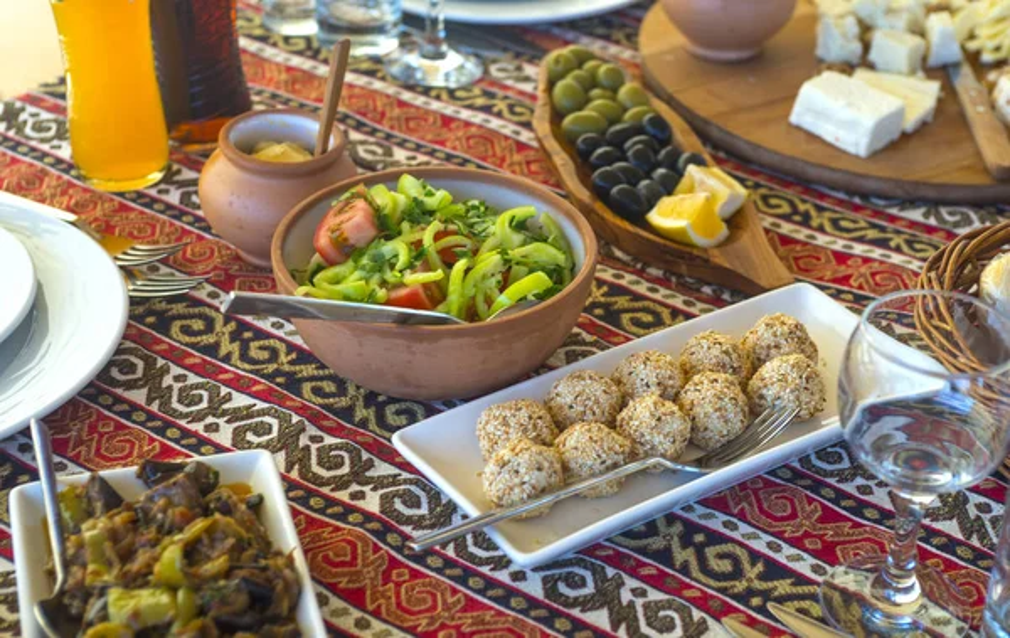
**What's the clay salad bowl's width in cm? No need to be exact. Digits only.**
19

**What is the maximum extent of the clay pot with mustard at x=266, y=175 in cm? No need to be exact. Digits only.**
11

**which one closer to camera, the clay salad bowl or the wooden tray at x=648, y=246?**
clay salad bowl

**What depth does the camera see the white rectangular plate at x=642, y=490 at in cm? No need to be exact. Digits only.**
104

